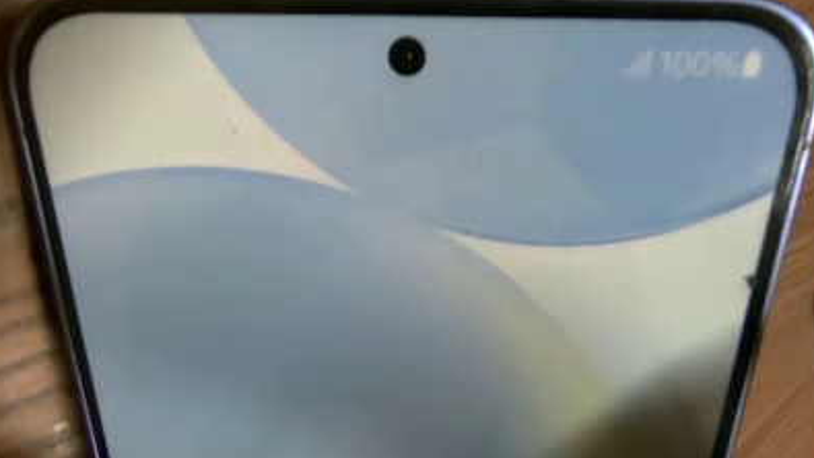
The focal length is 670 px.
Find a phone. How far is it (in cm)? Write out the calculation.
Position in the image: (413, 203)
Edges: (66, 341), (757, 341)
Apparent size = 757 − 66 = 691 px
Physical size ≈ 7.8 cm
Depth = focal length × physical size ÷ apparent size = 670 × 7.8 ÷ 691 = 7.6 cm
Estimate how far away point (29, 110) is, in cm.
6.5
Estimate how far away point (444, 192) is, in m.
0.069
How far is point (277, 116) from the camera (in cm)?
6.6
